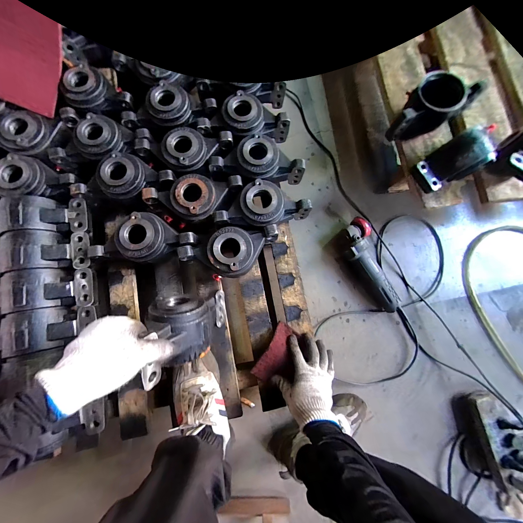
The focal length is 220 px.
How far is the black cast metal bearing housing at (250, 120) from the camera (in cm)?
56.4
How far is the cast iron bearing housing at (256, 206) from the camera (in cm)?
52.4
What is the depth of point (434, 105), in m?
0.49
